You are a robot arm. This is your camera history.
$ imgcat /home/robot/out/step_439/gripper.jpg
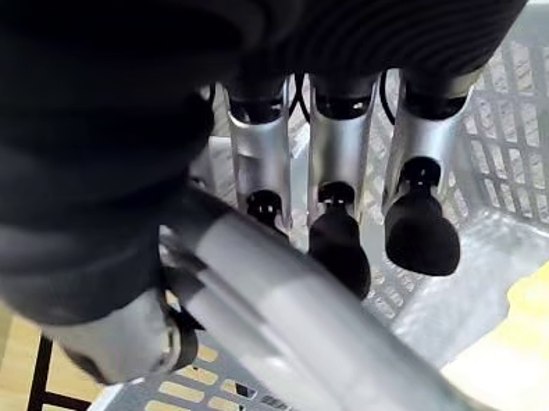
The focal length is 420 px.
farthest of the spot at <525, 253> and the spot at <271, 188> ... The spot at <525, 253>.
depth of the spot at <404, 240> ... 127 mm.
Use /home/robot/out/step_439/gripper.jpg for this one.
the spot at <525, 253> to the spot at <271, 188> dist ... 270 mm.
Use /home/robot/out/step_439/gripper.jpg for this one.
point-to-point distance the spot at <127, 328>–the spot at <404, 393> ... 56 mm.
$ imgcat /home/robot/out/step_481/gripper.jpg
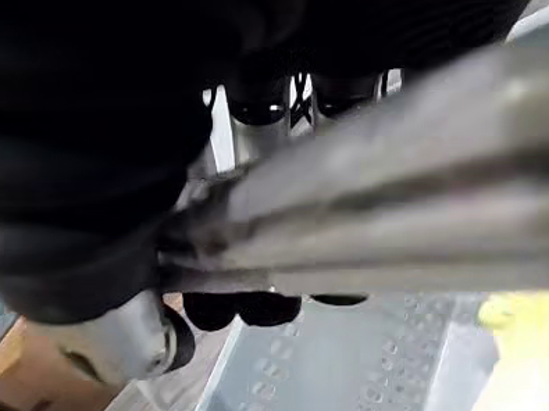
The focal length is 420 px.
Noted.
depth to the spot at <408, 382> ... 302 mm.
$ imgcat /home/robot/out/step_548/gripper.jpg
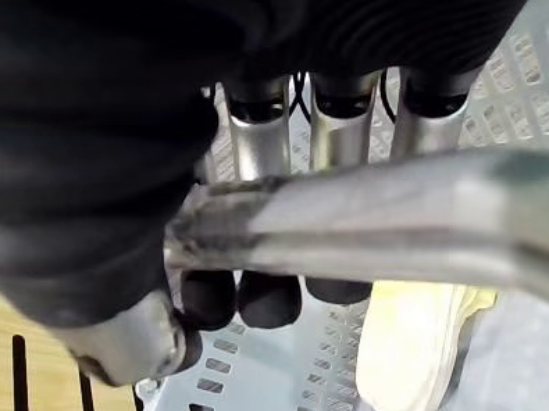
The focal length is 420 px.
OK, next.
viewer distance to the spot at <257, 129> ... 124 mm.
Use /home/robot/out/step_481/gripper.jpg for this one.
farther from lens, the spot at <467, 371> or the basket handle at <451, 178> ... The spot at <467, 371>.
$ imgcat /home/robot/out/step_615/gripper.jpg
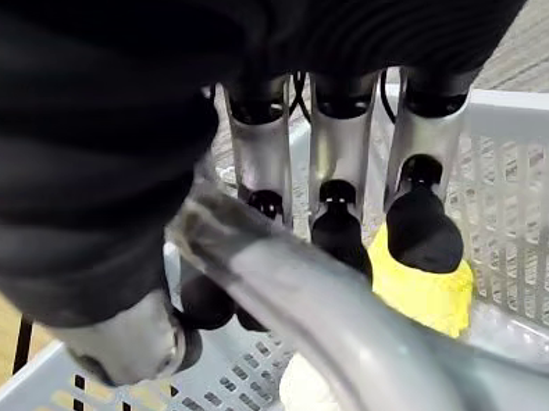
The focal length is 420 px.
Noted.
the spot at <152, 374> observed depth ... 97 mm.
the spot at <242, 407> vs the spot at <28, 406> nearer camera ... The spot at <28, 406>.
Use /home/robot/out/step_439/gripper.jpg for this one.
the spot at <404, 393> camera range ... 69 mm.
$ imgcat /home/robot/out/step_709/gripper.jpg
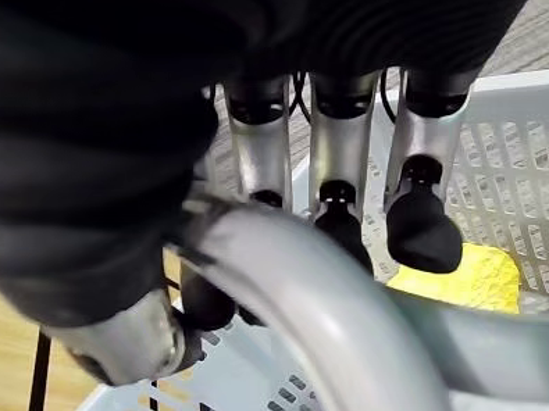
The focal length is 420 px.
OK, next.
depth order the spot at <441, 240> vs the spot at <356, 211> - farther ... The spot at <356, 211>.
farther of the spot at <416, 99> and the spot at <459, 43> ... The spot at <416, 99>.
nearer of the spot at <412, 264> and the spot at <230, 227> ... The spot at <230, 227>.
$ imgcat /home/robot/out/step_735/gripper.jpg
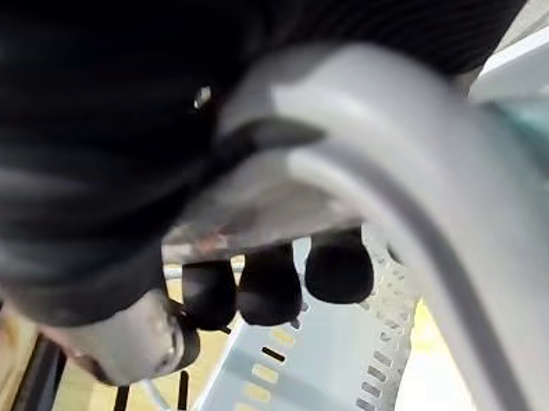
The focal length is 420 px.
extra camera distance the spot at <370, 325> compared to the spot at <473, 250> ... 261 mm.
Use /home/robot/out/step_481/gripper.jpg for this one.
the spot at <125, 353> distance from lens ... 90 mm.
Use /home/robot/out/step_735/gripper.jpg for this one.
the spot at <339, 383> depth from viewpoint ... 283 mm.
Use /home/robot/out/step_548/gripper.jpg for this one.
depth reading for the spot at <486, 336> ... 294 mm.
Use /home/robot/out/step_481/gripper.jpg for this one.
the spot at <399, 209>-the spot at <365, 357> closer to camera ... The spot at <399, 209>.
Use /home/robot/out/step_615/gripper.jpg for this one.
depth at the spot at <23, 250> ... 62 mm.
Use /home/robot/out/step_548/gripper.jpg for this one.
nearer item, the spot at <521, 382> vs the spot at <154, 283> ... The spot at <154, 283>.
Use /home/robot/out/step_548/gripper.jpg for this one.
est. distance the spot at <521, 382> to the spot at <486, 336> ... 37 mm.
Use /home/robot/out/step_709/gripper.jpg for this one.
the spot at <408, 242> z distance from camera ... 127 mm.
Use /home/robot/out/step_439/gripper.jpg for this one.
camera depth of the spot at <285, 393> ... 79 mm.
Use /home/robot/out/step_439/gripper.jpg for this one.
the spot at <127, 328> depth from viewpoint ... 85 mm.
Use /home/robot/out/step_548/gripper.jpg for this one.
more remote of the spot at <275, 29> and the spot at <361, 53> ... The spot at <361, 53>.
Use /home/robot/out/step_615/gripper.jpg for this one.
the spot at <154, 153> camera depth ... 62 mm.
